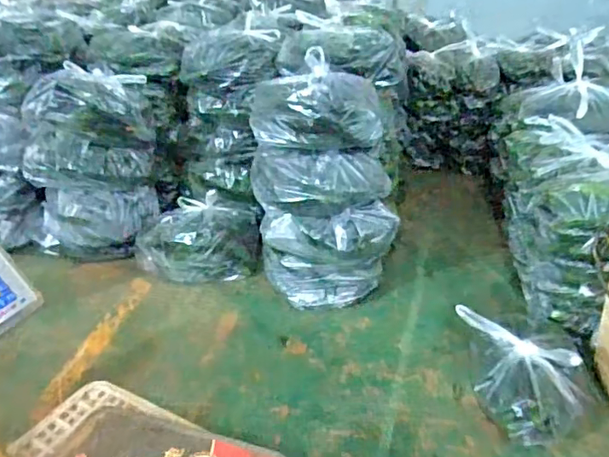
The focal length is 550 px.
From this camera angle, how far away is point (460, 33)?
227.9cm

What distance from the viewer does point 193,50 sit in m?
1.675

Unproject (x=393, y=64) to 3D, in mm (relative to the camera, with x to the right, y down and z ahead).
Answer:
(256, -471, 1575)

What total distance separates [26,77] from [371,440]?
1.406 meters

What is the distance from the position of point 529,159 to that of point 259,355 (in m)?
0.934

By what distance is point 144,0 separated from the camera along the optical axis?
243.8 centimetres

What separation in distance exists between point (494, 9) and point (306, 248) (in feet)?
5.522

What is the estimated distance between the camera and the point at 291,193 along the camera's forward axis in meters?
1.408

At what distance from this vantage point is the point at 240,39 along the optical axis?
1.620m

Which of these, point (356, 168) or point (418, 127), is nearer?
point (356, 168)

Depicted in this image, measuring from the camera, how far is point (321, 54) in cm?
148.0

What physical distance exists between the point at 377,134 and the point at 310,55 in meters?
0.275

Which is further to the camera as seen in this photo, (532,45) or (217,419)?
(532,45)

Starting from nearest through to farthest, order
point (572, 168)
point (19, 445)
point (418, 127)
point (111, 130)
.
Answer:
point (19, 445) → point (572, 168) → point (111, 130) → point (418, 127)

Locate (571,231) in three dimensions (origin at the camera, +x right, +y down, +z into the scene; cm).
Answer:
(60.5, 0.7, 124.1)

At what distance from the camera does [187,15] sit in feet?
7.544

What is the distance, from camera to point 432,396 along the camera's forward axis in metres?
1.252

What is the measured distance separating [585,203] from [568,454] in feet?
1.736

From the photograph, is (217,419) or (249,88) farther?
(249,88)

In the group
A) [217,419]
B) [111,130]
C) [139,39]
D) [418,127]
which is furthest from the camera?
[418,127]

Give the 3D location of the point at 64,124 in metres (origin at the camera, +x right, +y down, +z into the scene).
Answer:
(-0.666, -0.288, 1.523)

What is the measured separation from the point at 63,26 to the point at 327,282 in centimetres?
129.2

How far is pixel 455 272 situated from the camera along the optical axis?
5.571 ft
